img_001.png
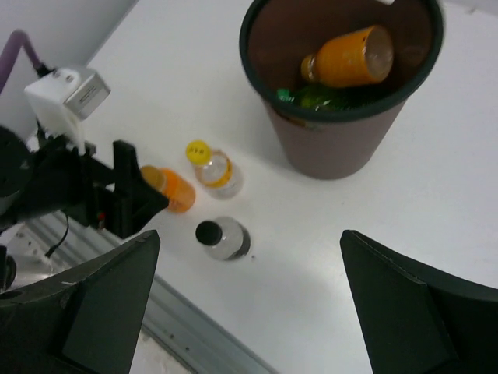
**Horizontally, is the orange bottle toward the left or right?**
Left

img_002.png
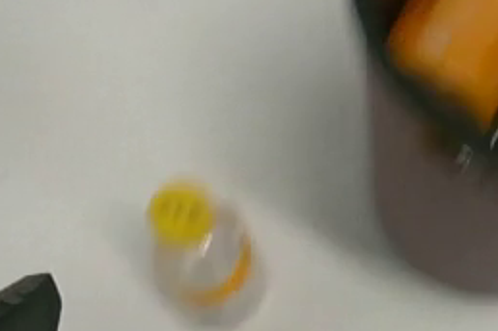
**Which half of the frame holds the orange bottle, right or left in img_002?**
Right

